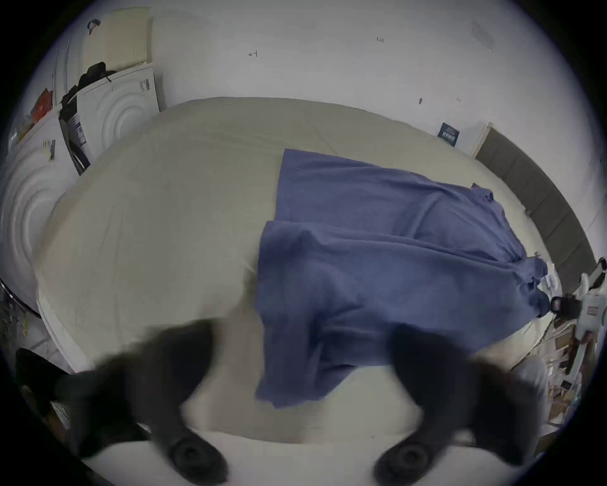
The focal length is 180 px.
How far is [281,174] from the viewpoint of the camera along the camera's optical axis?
252 millimetres

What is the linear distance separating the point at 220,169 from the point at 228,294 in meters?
0.205

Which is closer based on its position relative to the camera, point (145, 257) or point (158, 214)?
point (145, 257)

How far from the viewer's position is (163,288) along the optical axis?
142 millimetres

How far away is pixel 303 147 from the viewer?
310mm

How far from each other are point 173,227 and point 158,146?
35.0cm

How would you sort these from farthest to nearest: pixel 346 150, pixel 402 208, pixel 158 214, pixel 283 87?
pixel 283 87
pixel 346 150
pixel 402 208
pixel 158 214

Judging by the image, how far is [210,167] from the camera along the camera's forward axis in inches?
10.02

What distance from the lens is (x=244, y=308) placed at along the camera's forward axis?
14.6 cm

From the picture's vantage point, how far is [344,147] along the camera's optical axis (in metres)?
0.332

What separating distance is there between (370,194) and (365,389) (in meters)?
0.243

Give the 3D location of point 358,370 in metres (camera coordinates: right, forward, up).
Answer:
(0.050, 0.131, -0.114)

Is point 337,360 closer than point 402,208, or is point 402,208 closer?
point 337,360

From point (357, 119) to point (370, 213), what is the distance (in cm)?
52.7

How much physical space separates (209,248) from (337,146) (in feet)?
1.006

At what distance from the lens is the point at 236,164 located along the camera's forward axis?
10.28 inches

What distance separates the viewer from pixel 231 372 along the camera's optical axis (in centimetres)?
11.4

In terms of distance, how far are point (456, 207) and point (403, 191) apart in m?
0.128

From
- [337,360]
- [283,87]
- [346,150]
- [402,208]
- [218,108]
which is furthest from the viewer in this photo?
[283,87]

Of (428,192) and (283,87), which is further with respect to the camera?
(283,87)

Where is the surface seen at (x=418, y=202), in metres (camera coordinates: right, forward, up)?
(0.181, 0.242, 0.065)

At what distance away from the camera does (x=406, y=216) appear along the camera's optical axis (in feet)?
0.732

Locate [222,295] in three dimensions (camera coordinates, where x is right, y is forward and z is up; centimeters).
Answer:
(-7.5, 14.8, -4.7)
